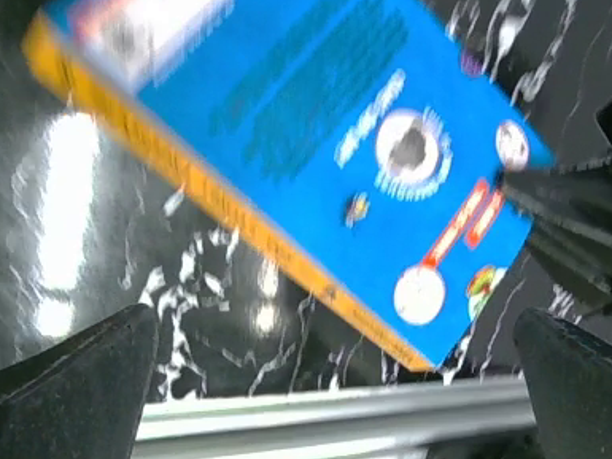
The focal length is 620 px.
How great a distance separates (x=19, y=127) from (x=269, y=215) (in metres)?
0.131

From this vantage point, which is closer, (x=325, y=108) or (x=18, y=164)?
(x=325, y=108)

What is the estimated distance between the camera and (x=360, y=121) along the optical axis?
0.254 metres

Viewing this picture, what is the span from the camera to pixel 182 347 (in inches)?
14.13

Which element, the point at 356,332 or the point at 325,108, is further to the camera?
the point at 356,332

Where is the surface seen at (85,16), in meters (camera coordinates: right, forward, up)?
(-0.071, 0.207, 0.069)

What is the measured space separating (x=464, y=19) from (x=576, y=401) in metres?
0.303

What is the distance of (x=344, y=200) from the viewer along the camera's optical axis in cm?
24.5

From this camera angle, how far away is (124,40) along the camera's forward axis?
21.3cm

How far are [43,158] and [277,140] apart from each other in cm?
12.3

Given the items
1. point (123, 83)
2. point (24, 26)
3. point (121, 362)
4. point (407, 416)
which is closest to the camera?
point (121, 362)

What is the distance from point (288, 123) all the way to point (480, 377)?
1.091 ft

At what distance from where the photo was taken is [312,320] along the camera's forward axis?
0.394 meters

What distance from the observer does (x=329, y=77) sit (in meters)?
0.251

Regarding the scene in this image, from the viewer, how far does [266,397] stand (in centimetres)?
39.9

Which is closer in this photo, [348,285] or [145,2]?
[145,2]

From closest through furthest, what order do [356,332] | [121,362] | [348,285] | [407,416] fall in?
[121,362] → [348,285] → [356,332] → [407,416]

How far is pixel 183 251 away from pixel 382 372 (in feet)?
0.590

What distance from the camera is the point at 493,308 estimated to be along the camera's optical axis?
0.470m

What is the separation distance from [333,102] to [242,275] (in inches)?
5.63

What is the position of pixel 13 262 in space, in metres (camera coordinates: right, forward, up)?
(-0.138, 0.302, -0.016)

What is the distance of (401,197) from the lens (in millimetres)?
256

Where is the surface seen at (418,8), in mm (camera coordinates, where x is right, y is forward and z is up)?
(51, 281, 100)
